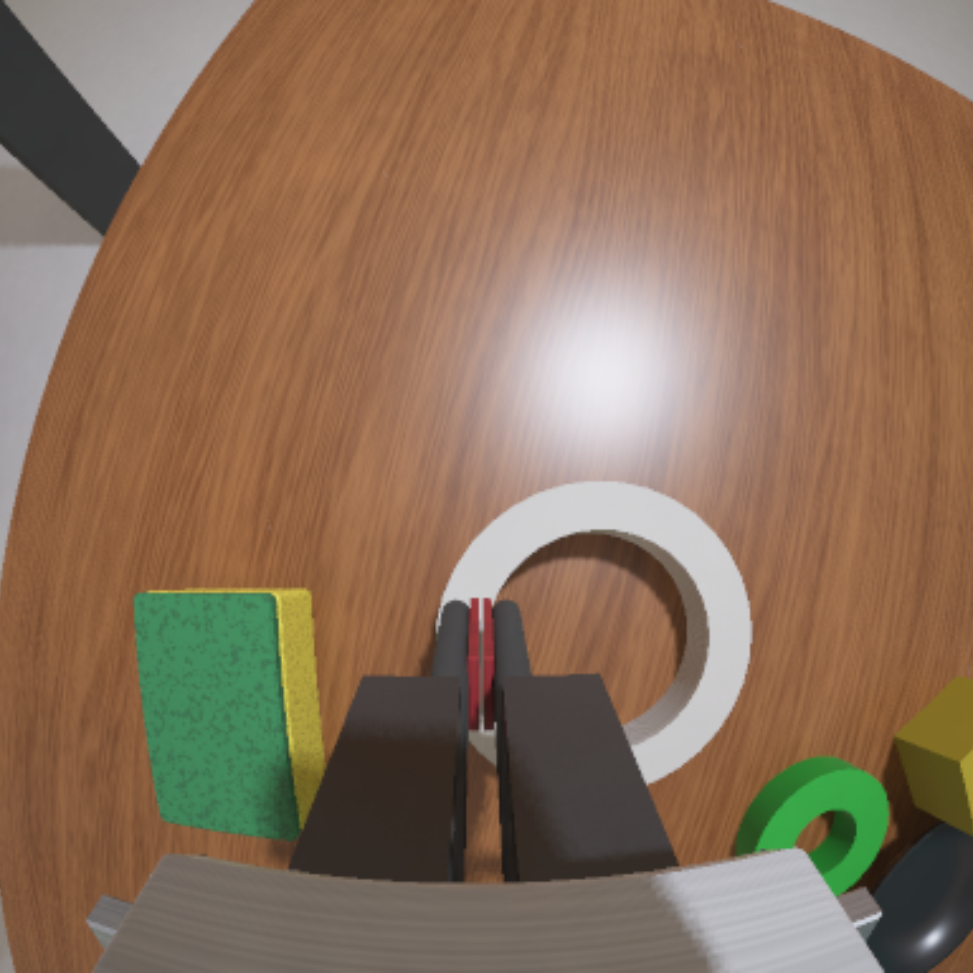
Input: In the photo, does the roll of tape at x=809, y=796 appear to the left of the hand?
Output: no
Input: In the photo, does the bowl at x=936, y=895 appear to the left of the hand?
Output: no
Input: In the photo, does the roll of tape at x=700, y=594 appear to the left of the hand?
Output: no
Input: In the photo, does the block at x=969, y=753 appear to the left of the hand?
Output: no
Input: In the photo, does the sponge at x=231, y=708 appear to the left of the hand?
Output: yes
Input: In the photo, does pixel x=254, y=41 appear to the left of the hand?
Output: yes
